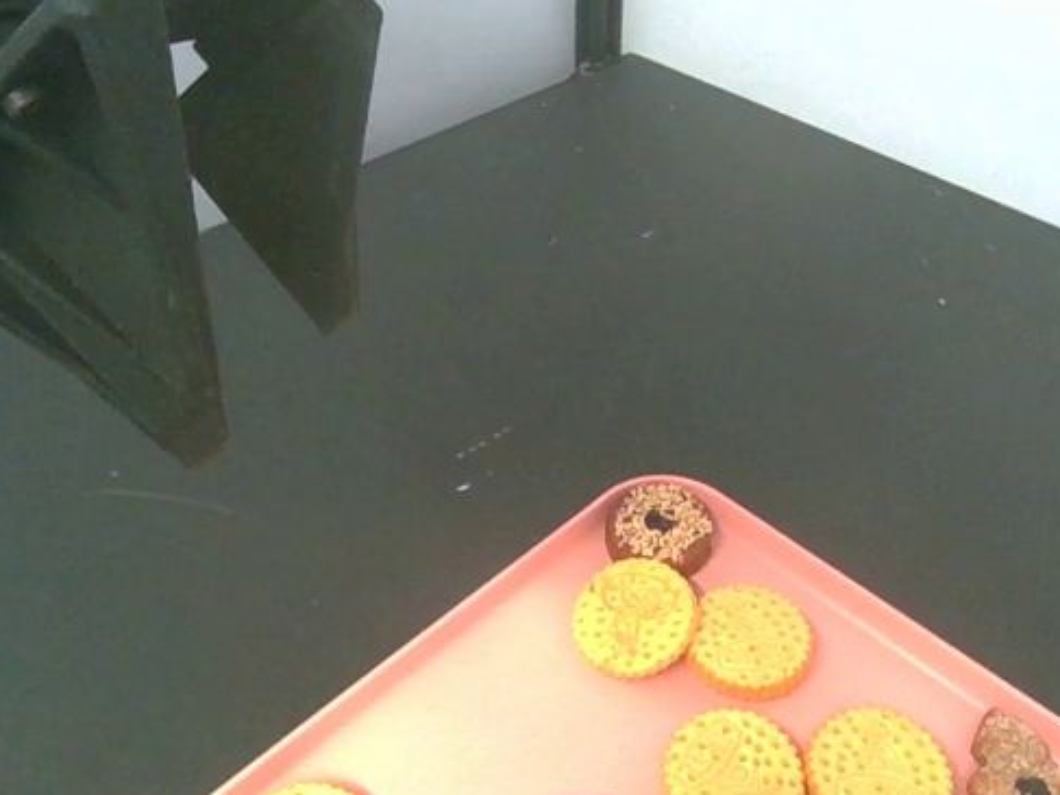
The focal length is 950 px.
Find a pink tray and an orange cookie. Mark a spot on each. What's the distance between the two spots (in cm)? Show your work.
Pink tray: pixel (479, 728), depth ≈ 33.7 cm
Orange cookie: pixel (730, 761), depth ≈ 31.6 cm
Gap in the image plane ≈ 8.6 cm
Depth gap = 33.7 - 31.6 = 2.1 cm
Straight-line distance = sqrt(gap in the image plane^2 + depth gap^2) = sqrt(8.6^2 + 2.1^2) = 8.9 cm
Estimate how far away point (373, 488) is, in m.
0.427
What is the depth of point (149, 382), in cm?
17.8
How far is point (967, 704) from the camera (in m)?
0.340
